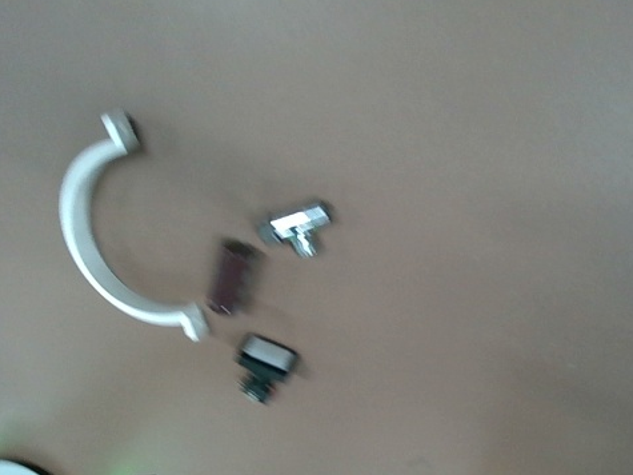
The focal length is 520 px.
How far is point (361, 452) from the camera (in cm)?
52.0
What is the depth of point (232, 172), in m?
0.425
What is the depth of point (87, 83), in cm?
41.7
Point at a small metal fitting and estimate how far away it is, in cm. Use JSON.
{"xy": [297, 226], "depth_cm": 41.3}
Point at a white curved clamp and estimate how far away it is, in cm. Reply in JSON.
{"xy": [79, 227], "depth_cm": 45.7}
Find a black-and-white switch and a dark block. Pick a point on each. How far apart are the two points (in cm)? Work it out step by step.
Black-and-white switch: at (267, 363), depth ≈ 46.4 cm
Dark block: at (231, 274), depth ≈ 44.0 cm
Offset in the image plane ≈ 8.3 cm
Depth offset = 46.4 - 44.0 = 2.4 cm
Straight-line distance = √(offset in the image plane² + depth offset²) = √(8.3² + 2.4²) = 8.6 cm
